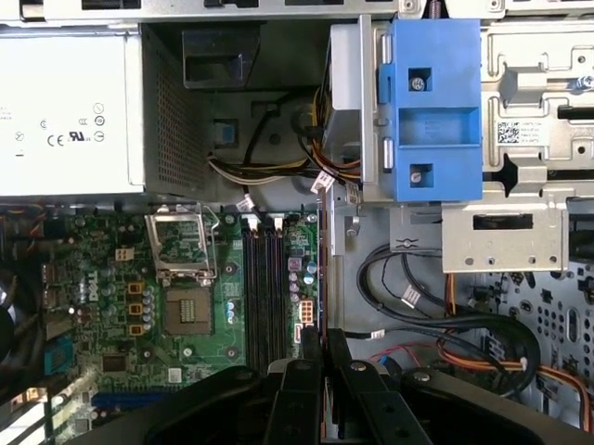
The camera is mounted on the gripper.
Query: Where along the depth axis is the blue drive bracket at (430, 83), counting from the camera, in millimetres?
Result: 165 millimetres
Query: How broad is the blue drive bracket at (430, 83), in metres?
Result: 0.041 metres
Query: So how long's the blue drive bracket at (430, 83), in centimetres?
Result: 8.1 centimetres
